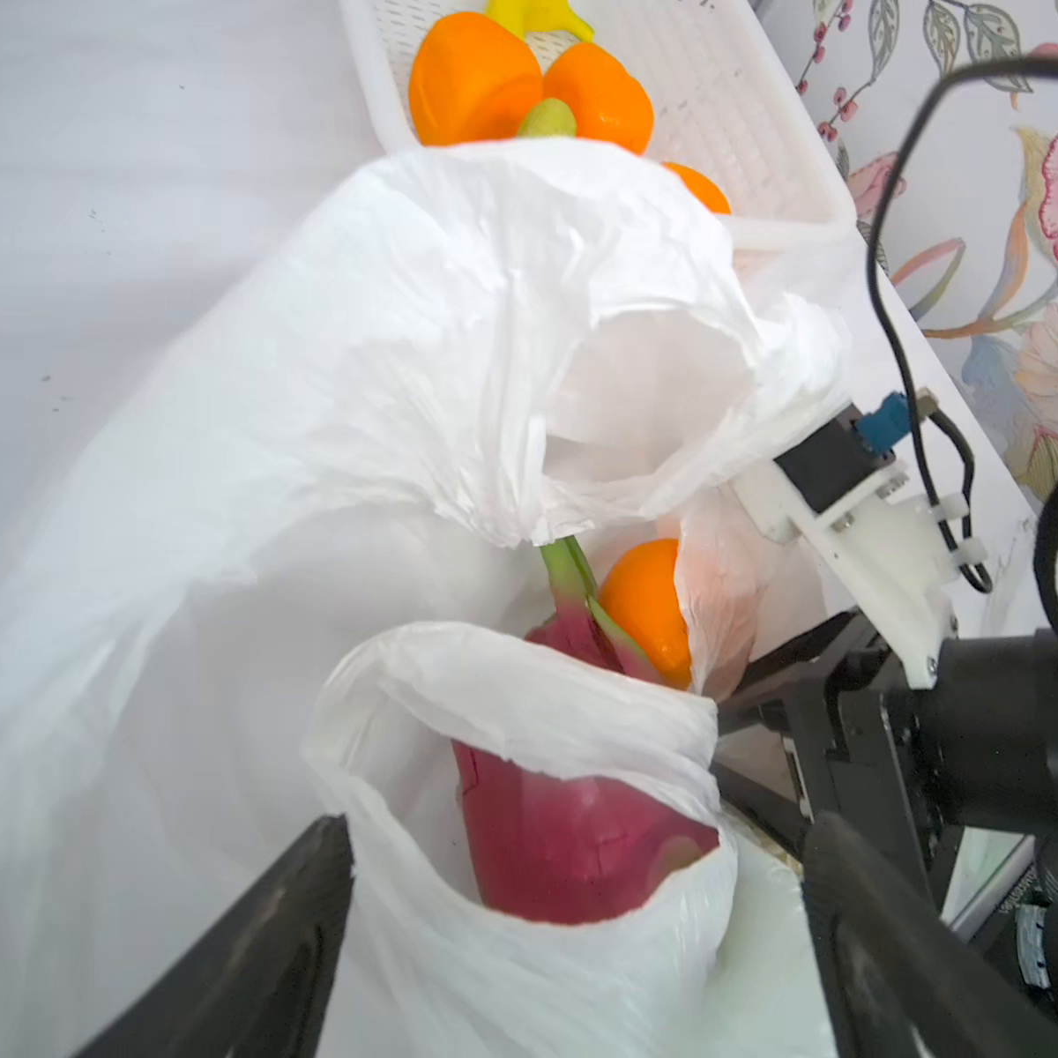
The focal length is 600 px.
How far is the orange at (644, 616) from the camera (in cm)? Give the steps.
Physical size ≈ 3.0 cm
Endpoints: (612, 620), (682, 612)
Size in pixels = √((682 - 612)² + (620 - 612)²) = 70 px
Depth = focal length × physical size / size in pixels = 600 × 3.0 / 70 = 25.7 cm
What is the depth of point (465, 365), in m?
0.157
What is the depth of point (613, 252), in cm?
15.1
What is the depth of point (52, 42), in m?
0.300
